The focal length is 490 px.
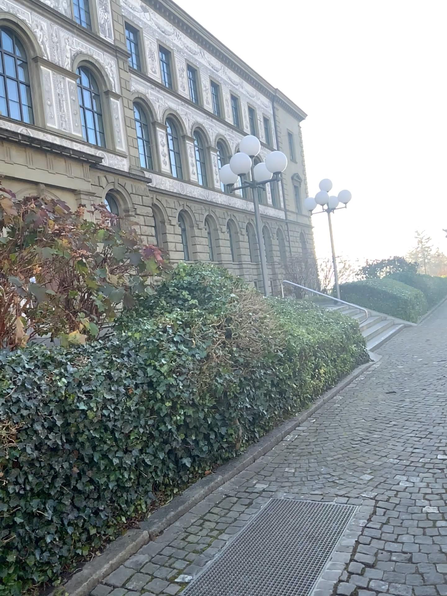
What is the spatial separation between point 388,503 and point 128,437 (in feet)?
6.08

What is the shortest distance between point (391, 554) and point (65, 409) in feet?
6.83

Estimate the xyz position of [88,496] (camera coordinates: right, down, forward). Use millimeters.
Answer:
(-837, 1277, 3086)

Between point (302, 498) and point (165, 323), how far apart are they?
1.75 m

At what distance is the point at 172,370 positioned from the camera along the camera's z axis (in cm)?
416

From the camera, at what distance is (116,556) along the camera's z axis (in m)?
2.98

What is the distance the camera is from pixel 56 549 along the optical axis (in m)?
2.78

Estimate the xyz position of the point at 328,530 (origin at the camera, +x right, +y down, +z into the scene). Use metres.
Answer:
(0.66, 1.50, 3.09)

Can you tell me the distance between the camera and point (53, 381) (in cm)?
308

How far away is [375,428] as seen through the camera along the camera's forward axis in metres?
4.93

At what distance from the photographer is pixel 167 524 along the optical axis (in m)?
3.36

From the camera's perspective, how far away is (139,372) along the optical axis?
3.77 m

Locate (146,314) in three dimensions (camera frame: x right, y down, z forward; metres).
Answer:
(-0.70, 0.21, 4.58)

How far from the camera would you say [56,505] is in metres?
2.84

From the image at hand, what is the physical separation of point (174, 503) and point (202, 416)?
912mm

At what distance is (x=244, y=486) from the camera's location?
12.9 feet
